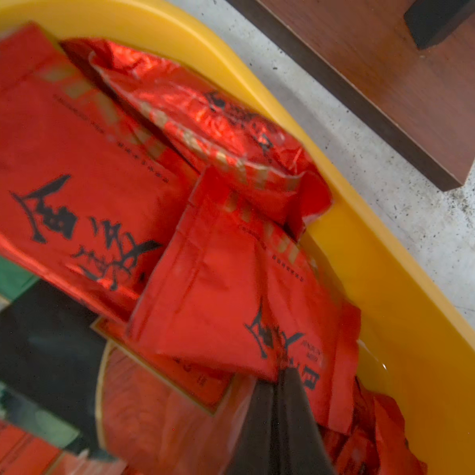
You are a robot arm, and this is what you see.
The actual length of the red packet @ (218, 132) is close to 9 centimeters.
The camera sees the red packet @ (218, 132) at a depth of 8 centimeters.
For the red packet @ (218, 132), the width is 2 centimeters.
